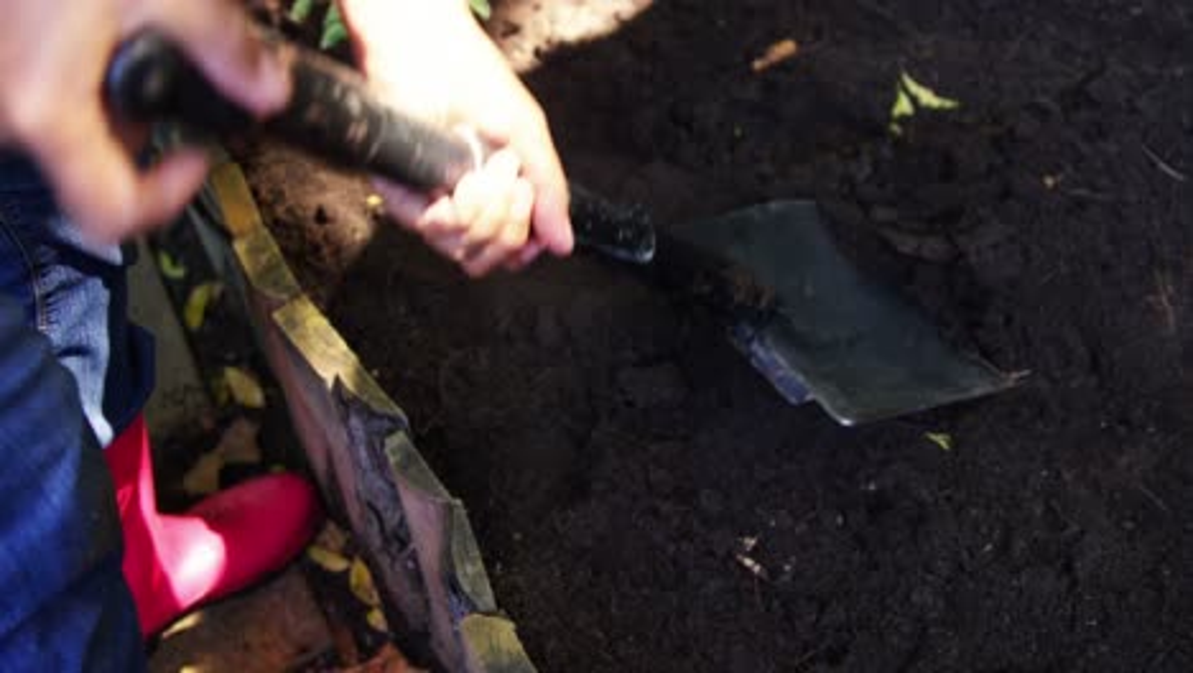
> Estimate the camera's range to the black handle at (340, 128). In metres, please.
0.982 metres
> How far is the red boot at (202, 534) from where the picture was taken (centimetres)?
145.4 centimetres
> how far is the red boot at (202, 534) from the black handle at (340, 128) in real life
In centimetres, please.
56.8 centimetres
